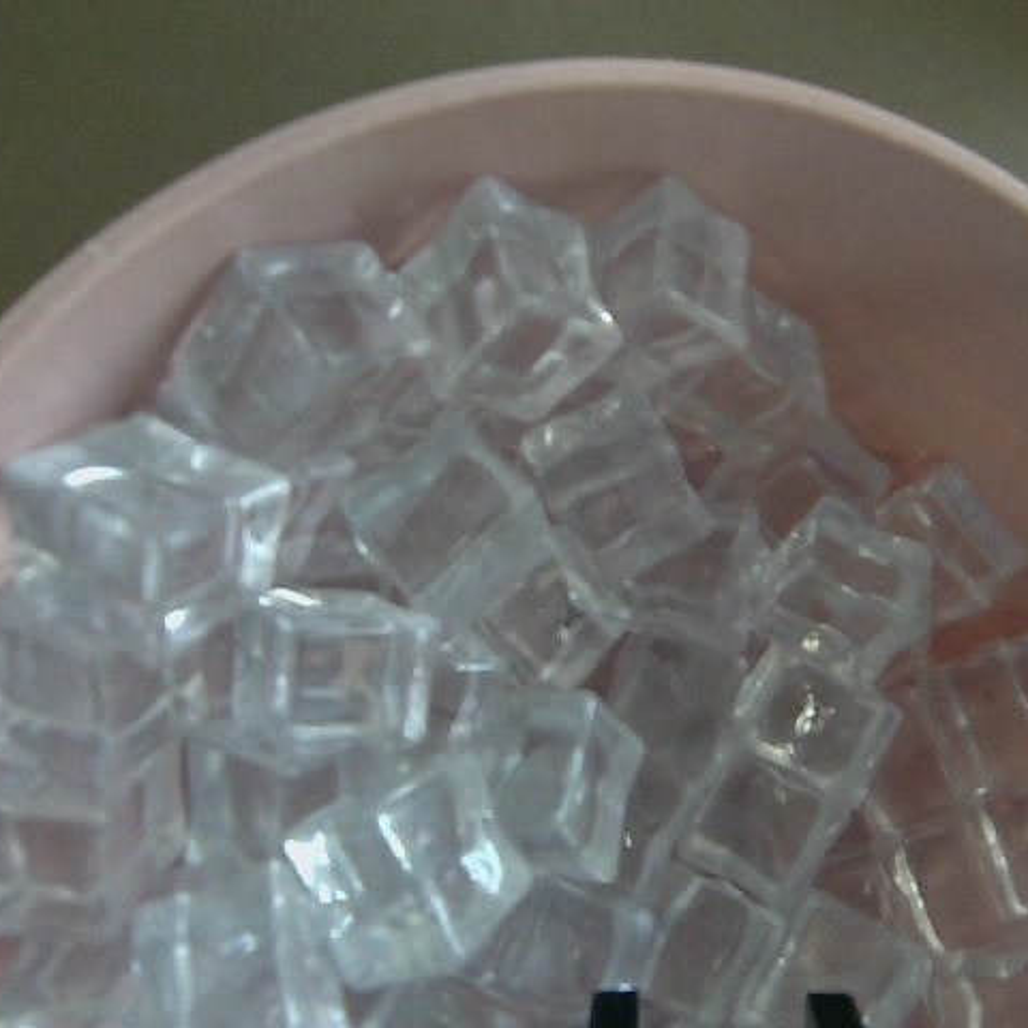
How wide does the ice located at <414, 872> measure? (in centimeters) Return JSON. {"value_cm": 2.7}
